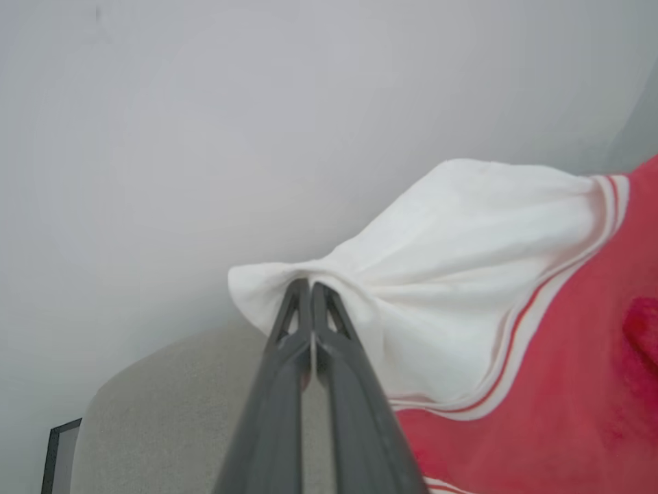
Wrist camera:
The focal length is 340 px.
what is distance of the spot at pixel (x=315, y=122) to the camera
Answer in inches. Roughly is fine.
16 in
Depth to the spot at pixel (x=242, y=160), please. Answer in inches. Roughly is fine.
17 in
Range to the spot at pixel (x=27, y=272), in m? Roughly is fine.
0.40 m
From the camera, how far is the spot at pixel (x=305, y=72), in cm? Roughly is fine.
36 cm
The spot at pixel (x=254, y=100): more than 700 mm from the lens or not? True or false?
false
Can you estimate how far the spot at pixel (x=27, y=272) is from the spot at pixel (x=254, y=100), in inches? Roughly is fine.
14 in
